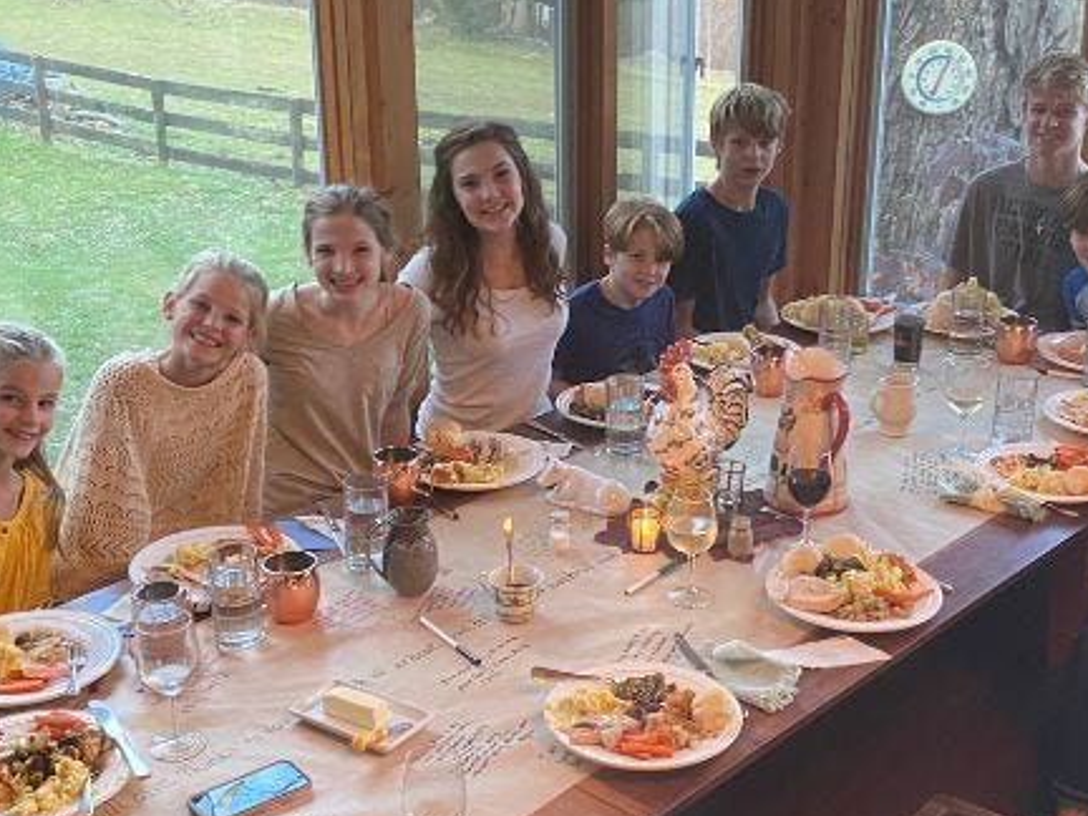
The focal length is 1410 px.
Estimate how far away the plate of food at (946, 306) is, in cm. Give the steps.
Edges: (925, 308), (1008, 308)
Actual size ~ 22.4 cm
Size in the image = 1008 - 925 = 83 px
Distance from the camera = focal length * actual size / size in the image = 1410 * 22.4 / 83 = 380.5 cm
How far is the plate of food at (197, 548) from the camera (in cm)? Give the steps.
Edges: (128, 568), (290, 544)
Actual size ~ 27.2 cm
Size in the image = sqrt((290 - 128)**2 + (568 - 544)**2) = 164 px
Distance from the camera = focal length * actual size / size in the image = 1410 * 27.2 / 164 = 233.9 cm
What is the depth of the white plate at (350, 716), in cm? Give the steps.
Edges: (301, 701), (410, 740)
Actual size ~ 15.4 cm
Size in the image = sqrt((410 - 301)**2 + (740 - 701)**2) = 116 px
Distance from the camera = focal length * actual size / size in the image = 1410 * 15.4 / 116 = 187.2 cm
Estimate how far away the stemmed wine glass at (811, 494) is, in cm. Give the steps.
Edges: (802, 463), (802, 533)
Actual size ~ 12.4 cm
Size in the image = 533 - 463 = 70 px
Distance from the camera = focal length * actual size / size in the image = 1410 * 12.4 / 70 = 249.8 cm
